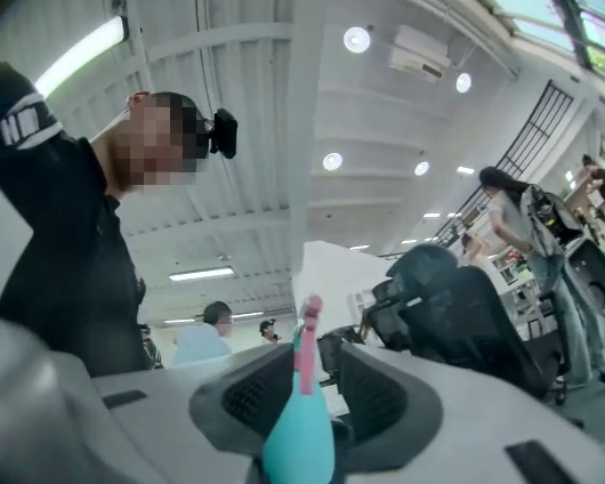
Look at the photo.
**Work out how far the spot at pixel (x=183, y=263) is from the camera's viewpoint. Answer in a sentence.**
In camera coordinates, the spot at pixel (x=183, y=263) has a depth of 9.5 feet.

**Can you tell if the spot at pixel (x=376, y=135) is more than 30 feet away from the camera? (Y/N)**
N

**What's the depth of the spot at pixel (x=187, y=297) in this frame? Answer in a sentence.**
The range from the camera to the spot at pixel (x=187, y=297) is 13.6 feet.

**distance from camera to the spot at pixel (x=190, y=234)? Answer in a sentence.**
The estimated depth of the spot at pixel (x=190, y=234) from the camera is 7.1 feet.

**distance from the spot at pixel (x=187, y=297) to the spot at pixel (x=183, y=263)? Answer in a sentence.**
The 3D distance between the spot at pixel (x=187, y=297) and the spot at pixel (x=183, y=263) comes to 6.2 feet.

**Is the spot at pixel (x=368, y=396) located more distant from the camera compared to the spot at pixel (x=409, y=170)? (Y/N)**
N

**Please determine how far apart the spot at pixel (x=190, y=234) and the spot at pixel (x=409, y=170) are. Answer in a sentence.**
Between the spot at pixel (x=190, y=234) and the spot at pixel (x=409, y=170), the distance is 20.1 feet.

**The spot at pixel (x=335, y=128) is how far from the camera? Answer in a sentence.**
From where the picture was taken, the spot at pixel (x=335, y=128) is about 12.2 feet away.

